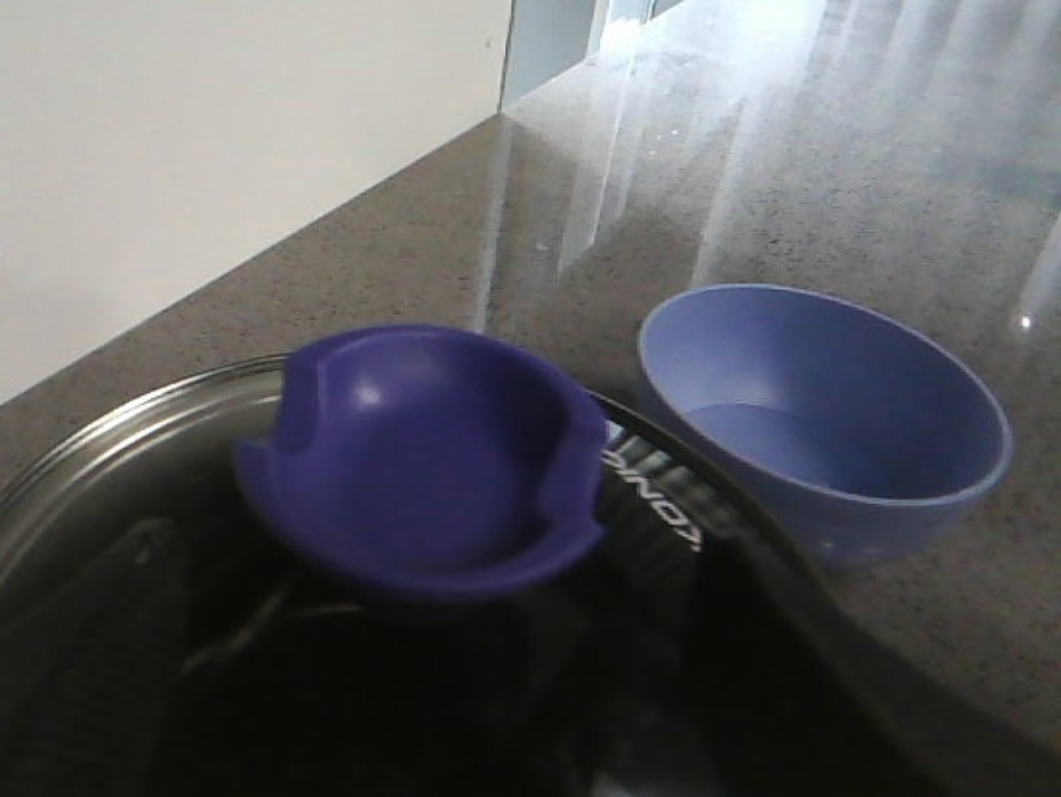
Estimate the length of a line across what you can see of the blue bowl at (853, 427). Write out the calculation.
Real size ≈ 15.6 cm
Edges: (687, 291), (960, 518)
Size in pixels = sqrt((960 - 687)^2 + (518 - 291)^2) = 355 px
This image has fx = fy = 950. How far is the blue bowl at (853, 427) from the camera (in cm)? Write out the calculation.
Depth = focal length * real size / size in pixels = 950 * 15.6 / 355 = 41.7 cm
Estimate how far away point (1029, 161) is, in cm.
82.1
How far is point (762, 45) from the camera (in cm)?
102.0
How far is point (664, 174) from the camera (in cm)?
71.3
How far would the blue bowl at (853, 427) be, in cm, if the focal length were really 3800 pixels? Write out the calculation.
Depth = focal length * real size / size in pixels = 3800 * 15.6 / 355 = 167.0 cm
